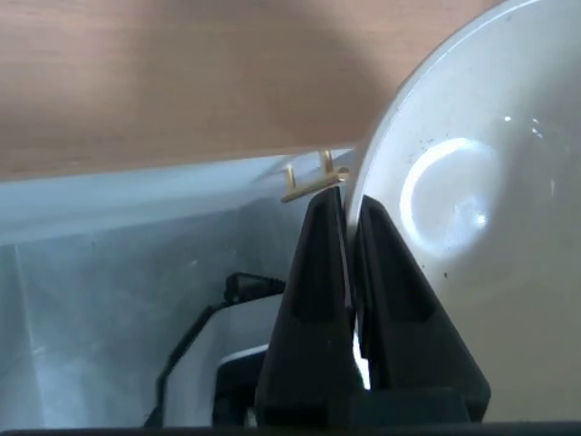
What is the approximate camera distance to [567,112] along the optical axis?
15.7 cm

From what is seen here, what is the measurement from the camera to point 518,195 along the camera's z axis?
0.176 m

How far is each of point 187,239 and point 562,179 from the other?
82.4 centimetres

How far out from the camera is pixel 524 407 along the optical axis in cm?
15.2

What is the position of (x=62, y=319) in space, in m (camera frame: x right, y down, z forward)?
(-0.460, 0.205, 0.822)

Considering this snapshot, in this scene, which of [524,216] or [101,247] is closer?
[524,216]

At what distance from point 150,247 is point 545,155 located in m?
0.831

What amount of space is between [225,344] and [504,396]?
595mm

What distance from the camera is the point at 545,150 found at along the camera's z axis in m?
0.168

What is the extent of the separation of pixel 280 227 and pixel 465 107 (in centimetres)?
84.6

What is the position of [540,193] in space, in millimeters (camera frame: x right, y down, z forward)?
(115, -11, 174)

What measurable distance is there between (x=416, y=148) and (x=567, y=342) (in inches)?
4.28

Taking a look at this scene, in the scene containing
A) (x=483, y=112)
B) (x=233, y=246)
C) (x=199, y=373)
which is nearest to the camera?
(x=483, y=112)

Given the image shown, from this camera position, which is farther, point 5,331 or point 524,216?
point 5,331

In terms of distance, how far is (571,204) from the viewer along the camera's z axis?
171 millimetres

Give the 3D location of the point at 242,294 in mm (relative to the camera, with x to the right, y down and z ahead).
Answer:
(-90, 146, 755)

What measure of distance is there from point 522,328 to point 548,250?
0.128 ft

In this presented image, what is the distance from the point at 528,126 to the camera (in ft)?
0.540

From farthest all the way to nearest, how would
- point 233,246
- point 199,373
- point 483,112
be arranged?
1. point 233,246
2. point 199,373
3. point 483,112

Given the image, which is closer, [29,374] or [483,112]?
[483,112]

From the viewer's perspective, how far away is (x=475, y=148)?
0.170m

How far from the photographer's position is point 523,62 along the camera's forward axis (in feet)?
0.468

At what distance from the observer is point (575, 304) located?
0.551ft
